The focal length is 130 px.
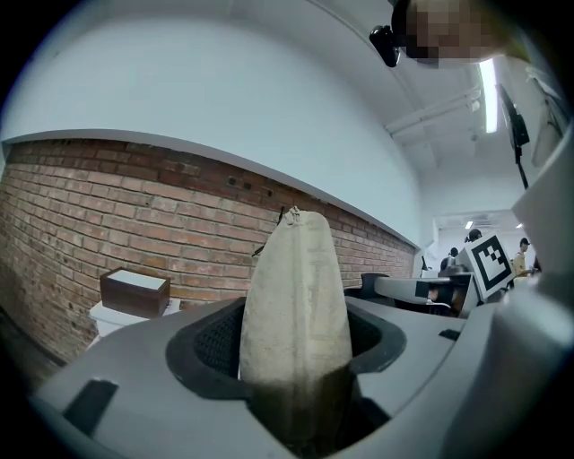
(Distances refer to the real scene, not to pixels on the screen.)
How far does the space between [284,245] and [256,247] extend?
55.2 centimetres

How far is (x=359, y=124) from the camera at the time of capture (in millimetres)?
893

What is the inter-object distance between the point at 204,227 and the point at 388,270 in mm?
1804

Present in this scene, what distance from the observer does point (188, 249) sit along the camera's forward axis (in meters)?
0.49

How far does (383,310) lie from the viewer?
0.237 feet

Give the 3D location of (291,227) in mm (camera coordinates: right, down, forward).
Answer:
(4, -5, 114)

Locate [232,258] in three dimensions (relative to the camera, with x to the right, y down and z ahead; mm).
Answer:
(-240, 117, 582)

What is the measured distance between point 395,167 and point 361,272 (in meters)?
1.25

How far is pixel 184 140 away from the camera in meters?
0.37

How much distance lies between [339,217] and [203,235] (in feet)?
2.74

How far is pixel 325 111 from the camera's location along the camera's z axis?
697 mm

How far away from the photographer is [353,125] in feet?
2.77

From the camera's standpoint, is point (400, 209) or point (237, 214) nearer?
point (237, 214)

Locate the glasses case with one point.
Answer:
(297, 306)

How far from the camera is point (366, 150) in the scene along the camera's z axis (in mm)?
898

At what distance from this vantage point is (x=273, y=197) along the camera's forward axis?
0.68 meters

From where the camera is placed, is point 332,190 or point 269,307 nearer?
point 269,307

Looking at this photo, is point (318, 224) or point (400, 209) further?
point (400, 209)
